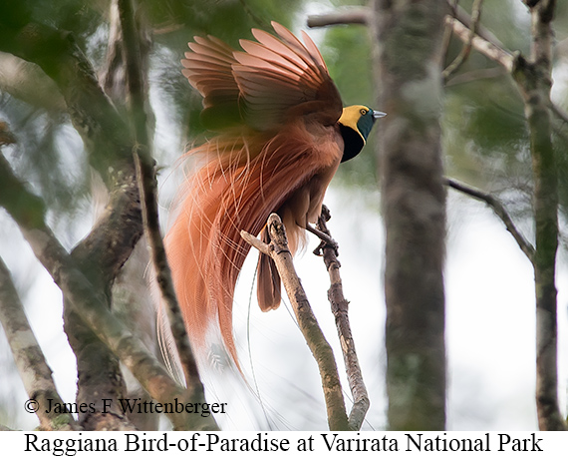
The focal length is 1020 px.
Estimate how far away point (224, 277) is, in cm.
179.7
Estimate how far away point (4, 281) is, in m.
1.563
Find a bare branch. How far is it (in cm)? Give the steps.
Location: (343, 329)
Endpoints: (323, 208), (361, 425)
Apparent size = sqrt((361 - 323)^2 + (425 - 208)^2) = 220 px
Actual size ≈ 32.0 cm
Depth = focal length * actual size / apparent size = 1020 * 32.0 / 220 = 148.4 cm
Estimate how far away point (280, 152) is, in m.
1.794
